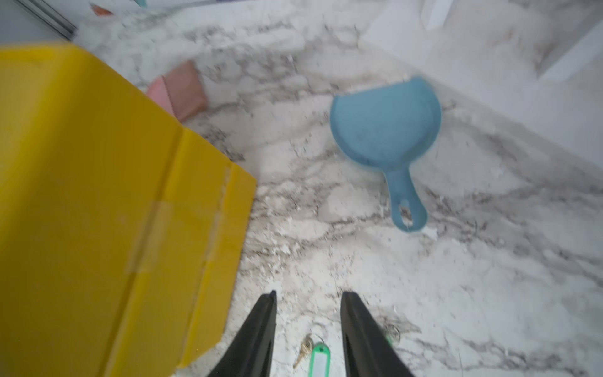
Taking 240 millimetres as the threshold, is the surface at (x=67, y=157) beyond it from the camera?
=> No.
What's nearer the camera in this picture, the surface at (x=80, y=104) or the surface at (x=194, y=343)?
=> The surface at (x=80, y=104).
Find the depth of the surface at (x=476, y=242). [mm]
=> About 243 millimetres.
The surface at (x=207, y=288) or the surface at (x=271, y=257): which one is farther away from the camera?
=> The surface at (x=271, y=257).
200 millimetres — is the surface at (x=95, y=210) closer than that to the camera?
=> Yes.
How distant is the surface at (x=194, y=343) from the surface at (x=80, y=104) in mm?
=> About 214 millimetres.
